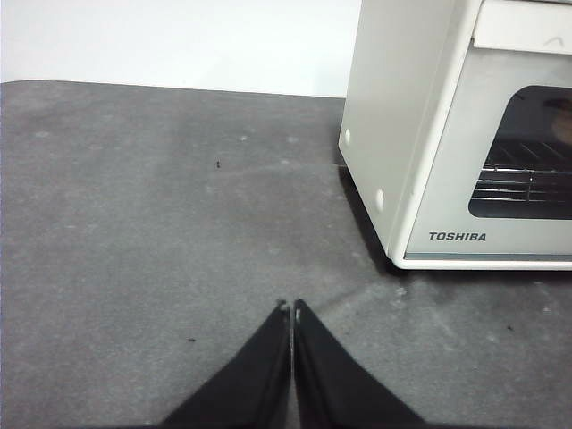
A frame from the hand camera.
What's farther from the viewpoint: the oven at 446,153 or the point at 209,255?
The point at 209,255
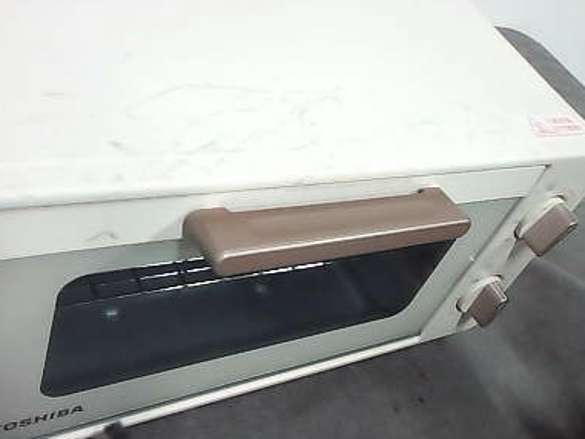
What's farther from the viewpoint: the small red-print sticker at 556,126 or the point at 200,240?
The small red-print sticker at 556,126
